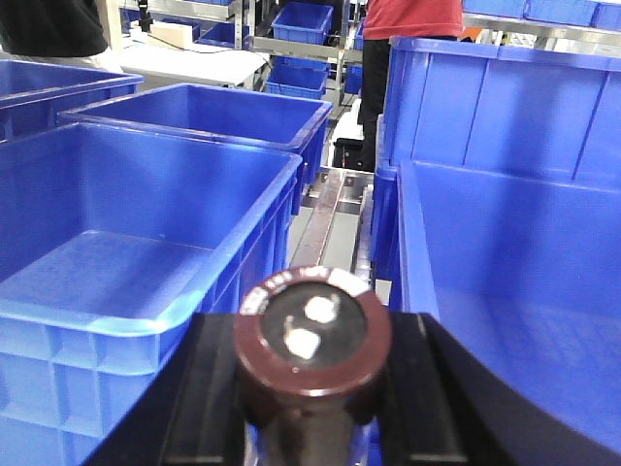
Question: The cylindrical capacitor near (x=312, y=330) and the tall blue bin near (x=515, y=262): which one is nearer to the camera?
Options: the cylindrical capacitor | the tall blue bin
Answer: the cylindrical capacitor

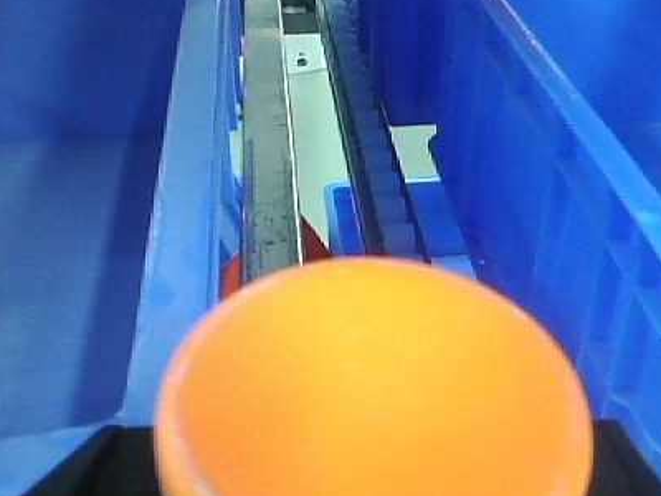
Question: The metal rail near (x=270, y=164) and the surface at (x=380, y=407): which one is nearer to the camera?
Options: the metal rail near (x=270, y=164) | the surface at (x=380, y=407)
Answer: the surface at (x=380, y=407)

